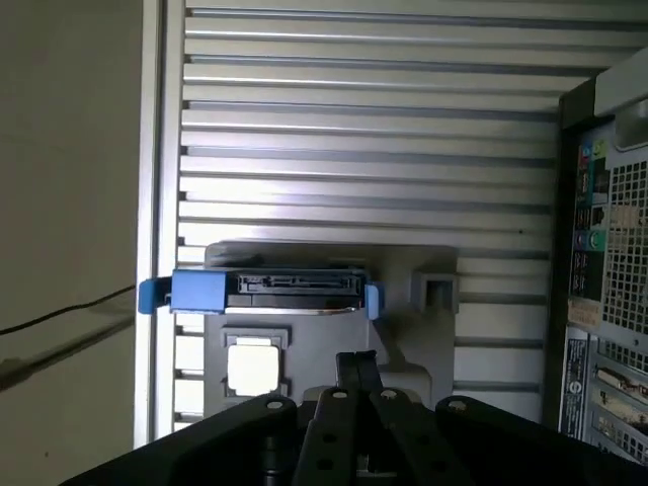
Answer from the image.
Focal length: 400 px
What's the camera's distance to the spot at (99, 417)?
1216 mm

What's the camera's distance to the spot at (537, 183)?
342 mm

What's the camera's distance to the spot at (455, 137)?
342 mm

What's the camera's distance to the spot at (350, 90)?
344 mm

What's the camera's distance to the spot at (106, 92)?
1172 mm

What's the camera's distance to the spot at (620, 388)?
270 mm

